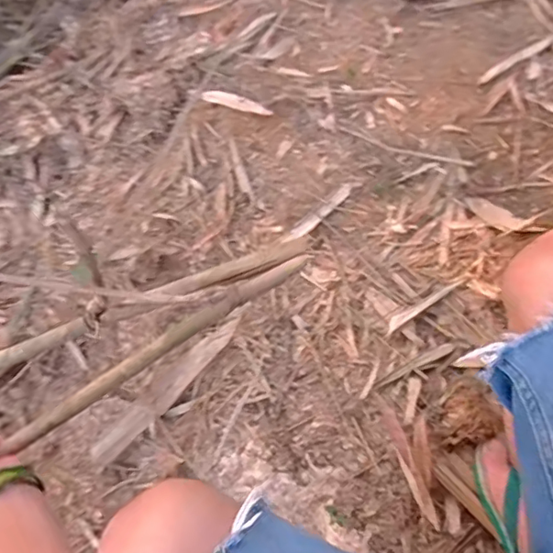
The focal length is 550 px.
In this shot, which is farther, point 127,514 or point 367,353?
point 367,353

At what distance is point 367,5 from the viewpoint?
1249 mm

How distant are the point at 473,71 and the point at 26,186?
0.950 m

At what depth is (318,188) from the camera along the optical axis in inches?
37.42

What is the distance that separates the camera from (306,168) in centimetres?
97.6

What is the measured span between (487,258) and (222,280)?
1.448ft

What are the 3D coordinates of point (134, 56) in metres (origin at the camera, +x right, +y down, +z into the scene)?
(-0.351, -0.544, 1.340)

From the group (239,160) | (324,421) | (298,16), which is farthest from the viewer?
(298,16)

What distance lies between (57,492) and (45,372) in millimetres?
186

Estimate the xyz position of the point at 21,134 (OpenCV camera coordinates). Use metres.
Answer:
(-0.587, -0.327, 1.247)

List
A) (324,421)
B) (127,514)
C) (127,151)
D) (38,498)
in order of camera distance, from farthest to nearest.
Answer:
(127,151) > (324,421) > (38,498) > (127,514)

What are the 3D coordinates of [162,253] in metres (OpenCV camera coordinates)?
(-0.193, -0.039, 0.922)

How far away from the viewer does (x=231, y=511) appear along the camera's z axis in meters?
0.369

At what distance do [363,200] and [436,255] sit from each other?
0.159 metres

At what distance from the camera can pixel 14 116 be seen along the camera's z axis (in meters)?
1.304

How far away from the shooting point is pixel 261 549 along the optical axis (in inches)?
14.40

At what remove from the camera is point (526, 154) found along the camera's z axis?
922 mm

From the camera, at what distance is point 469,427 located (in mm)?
714

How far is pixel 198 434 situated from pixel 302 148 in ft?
1.760

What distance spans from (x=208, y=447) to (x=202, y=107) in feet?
2.245

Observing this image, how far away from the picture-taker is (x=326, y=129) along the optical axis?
102.3cm

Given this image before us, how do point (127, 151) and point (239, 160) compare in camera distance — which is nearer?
point (239, 160)

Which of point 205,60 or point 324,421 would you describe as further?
point 205,60
